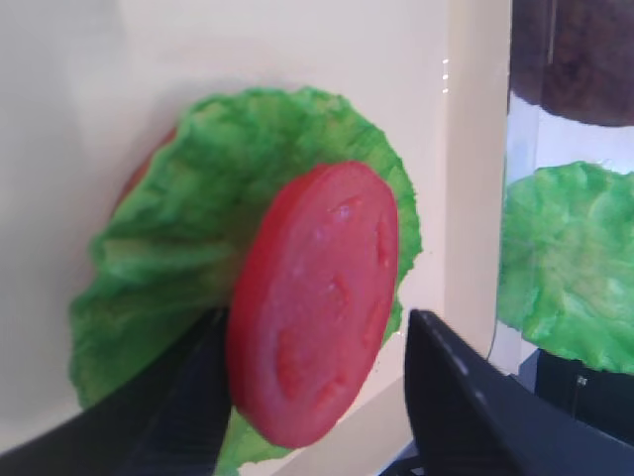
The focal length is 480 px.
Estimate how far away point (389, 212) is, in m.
0.143
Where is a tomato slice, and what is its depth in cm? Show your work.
Location: (317, 308)
Edge pixels: (272, 443), (351, 161)
Apparent span = √((351 - 272)² + (443 - 161)²) = 293 px
Actual span ≈ 7.1 cm
Depth = focal length · actual span / apparent span = 480 · 7.1 / 293 = 11.6 cm
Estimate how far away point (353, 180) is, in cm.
12.5
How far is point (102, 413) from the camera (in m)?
0.074
